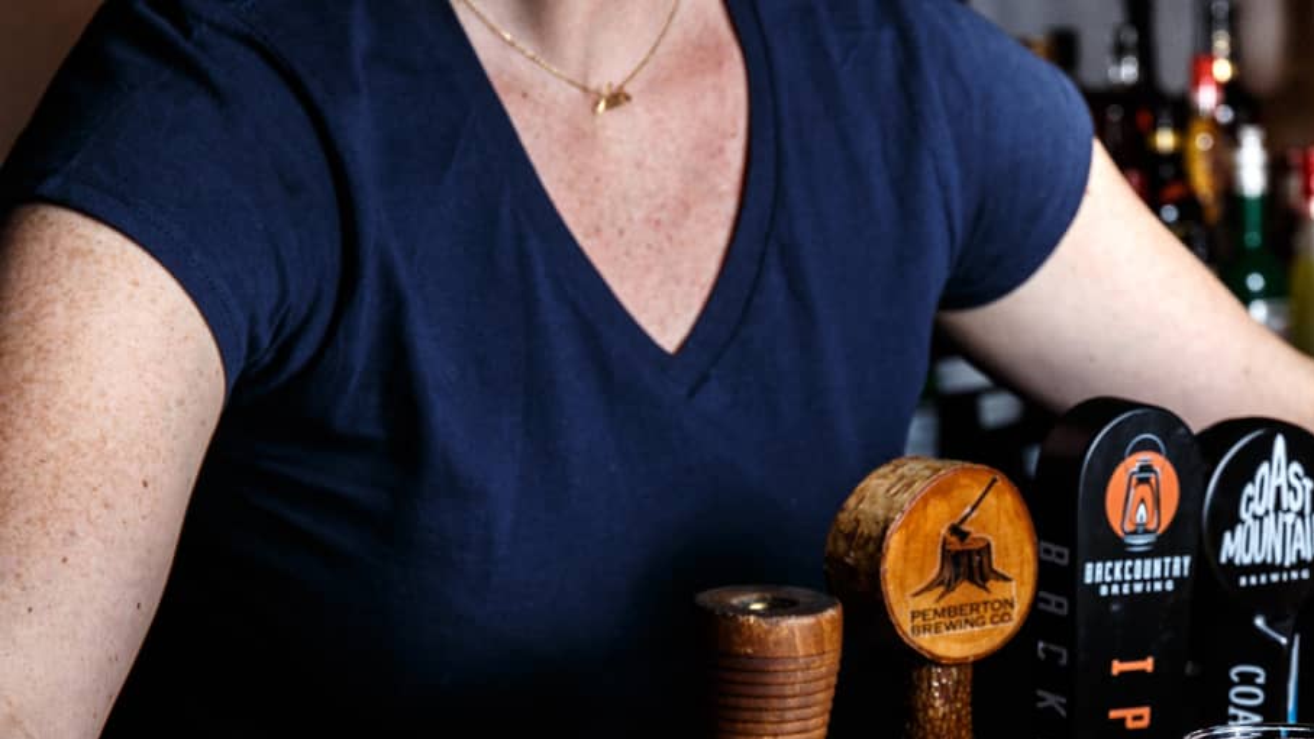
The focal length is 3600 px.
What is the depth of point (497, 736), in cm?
186.9
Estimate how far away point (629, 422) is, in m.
1.856
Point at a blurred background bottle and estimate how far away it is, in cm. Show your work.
Location: (1255, 238)
Edge pixels: (1245, 126), (1271, 331)
Size in pixels = sqrt((1271 - 1245)^2 + (331 - 126)^2) = 207 px
Physical size ≈ 18.0 cm
Distance from the camera = focal length * physical size / size in pixels = 3600 * 18.0 / 207 = 313.0 cm
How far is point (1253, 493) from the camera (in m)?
1.749
